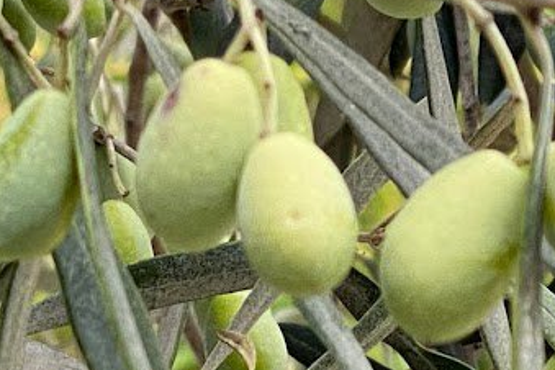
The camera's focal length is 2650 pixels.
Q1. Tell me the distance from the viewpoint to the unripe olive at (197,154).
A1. approximately 300 mm

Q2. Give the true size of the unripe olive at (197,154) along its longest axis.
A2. approximately 22 mm

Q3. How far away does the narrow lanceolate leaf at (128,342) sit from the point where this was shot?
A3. approximately 318 mm

